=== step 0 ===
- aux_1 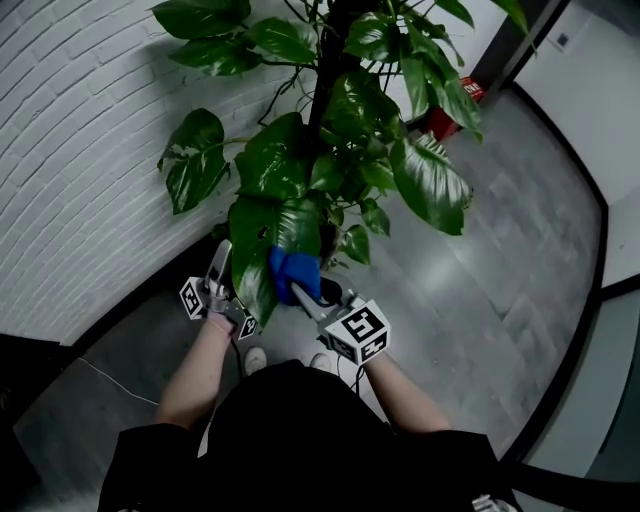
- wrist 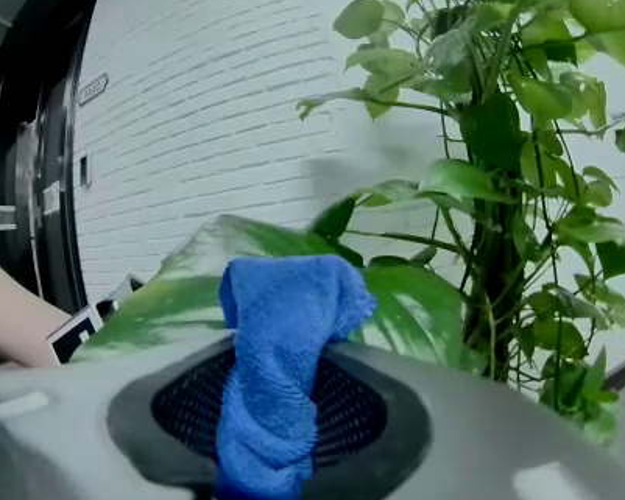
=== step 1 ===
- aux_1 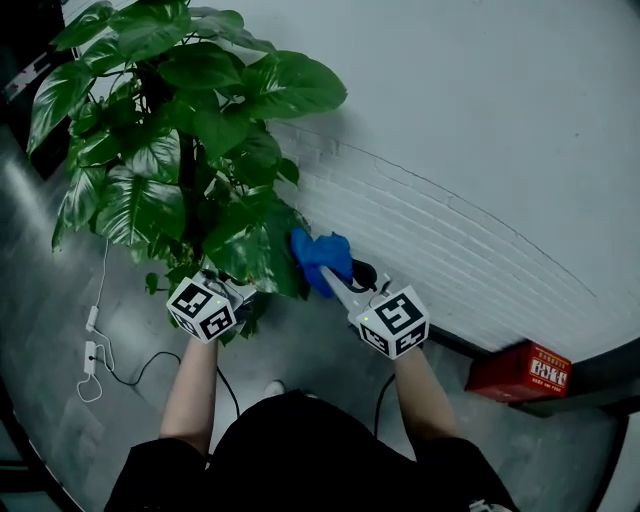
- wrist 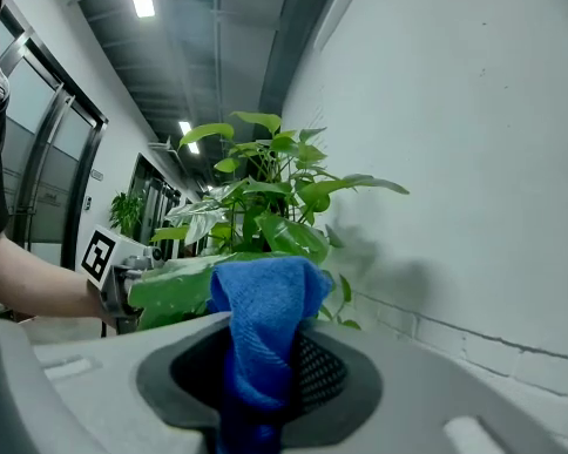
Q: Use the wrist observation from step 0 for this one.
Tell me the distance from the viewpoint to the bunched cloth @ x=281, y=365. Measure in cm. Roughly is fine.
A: 9
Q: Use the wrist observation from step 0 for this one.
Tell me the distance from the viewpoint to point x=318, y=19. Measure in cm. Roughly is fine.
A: 59
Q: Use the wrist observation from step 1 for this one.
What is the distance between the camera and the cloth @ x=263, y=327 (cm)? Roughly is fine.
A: 8
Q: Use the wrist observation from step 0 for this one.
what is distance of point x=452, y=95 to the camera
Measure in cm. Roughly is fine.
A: 18
